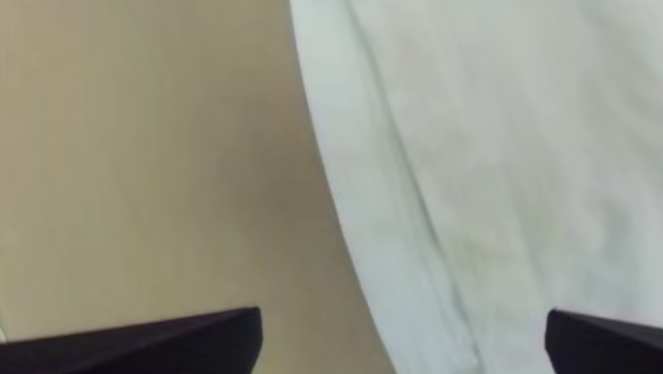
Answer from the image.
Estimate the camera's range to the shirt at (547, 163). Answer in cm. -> The camera is 17.1 centimetres from the shirt at (547, 163).
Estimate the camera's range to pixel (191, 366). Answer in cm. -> The camera is 7.9 centimetres from pixel (191, 366).
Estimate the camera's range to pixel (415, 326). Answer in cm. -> The camera is 18.4 centimetres from pixel (415, 326).
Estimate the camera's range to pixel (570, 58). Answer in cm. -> The camera is 16.8 centimetres from pixel (570, 58).
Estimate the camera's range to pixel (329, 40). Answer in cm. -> The camera is 17.4 centimetres from pixel (329, 40).
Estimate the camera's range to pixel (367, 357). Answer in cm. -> The camera is 18.7 centimetres from pixel (367, 357).
